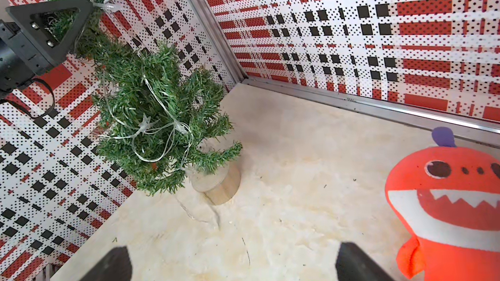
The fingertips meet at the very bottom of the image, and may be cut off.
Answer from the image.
1. State whether the orange shark-shaped plush toy at (462, 225) appears left or right of the gripper.
right
2. How much approach distance remains between the fingertips and the orange shark-shaped plush toy at (462, 225)?
12.1 centimetres
